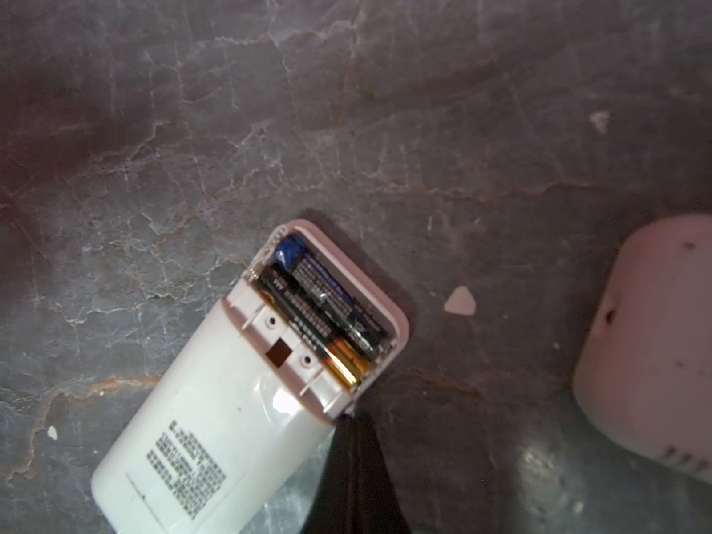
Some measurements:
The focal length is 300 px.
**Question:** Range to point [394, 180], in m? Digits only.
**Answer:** 0.097

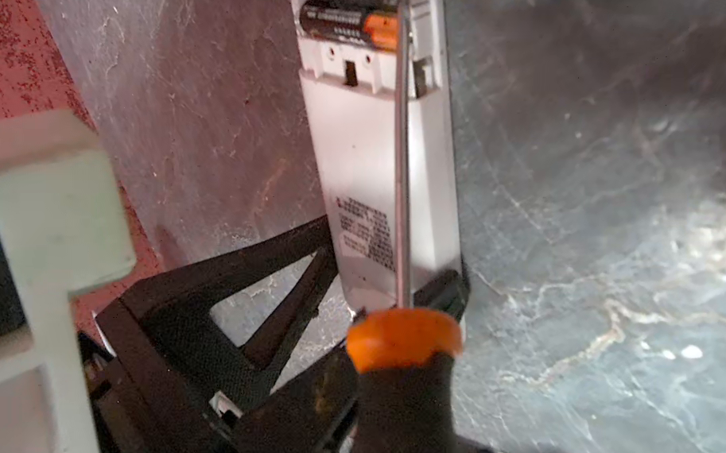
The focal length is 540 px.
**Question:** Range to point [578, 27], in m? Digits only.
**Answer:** 0.106

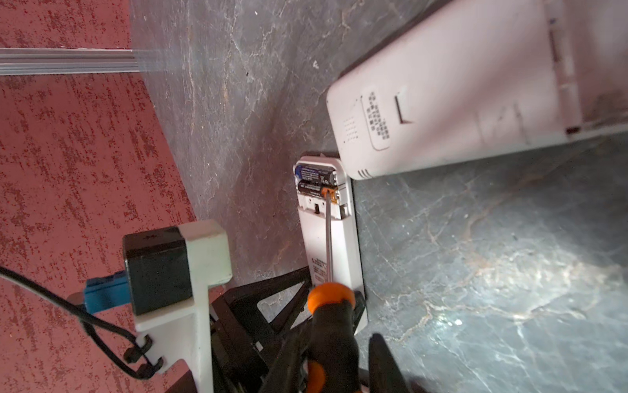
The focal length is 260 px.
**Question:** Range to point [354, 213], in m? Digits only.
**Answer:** 0.181

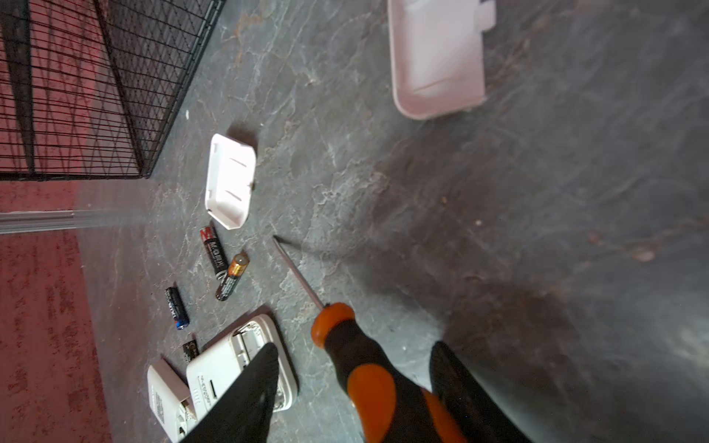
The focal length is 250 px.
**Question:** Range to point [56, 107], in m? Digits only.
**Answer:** 0.460

